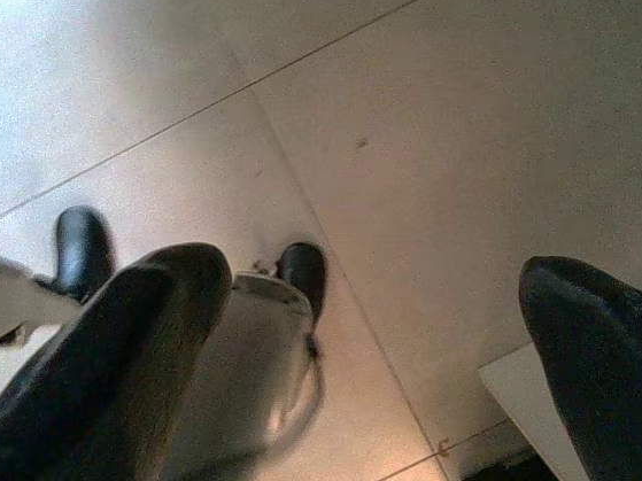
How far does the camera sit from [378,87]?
0.571 m

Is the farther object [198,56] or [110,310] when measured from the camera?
[198,56]

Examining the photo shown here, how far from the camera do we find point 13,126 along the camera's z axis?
1.979ft

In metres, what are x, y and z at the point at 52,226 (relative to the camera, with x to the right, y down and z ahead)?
(-0.352, -0.018, 0.620)

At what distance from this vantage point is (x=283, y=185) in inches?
23.57

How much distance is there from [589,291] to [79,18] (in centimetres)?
67.0

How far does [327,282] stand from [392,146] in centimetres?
19.6

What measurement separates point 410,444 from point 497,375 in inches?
6.40

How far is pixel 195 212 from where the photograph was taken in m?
0.608

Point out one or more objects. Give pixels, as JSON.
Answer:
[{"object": "tiled floor", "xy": [451, 106]}]

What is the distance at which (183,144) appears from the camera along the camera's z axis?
23.35 inches

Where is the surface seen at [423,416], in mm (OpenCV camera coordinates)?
(144, 247, 655)

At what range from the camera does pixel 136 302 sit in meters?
0.069

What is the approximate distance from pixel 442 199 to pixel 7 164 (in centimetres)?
56.4

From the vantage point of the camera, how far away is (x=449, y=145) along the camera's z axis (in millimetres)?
583

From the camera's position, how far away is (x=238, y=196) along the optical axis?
0.603 meters

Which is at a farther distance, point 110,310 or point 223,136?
point 223,136
